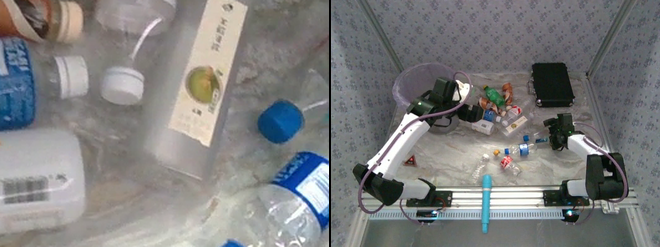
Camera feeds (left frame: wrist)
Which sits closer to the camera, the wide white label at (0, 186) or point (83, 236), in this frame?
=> the wide white label at (0, 186)
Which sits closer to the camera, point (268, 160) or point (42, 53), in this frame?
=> point (42, 53)
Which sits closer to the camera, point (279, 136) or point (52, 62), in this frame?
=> point (52, 62)
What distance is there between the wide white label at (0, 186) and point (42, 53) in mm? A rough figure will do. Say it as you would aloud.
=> one hundred thirty-two millimetres
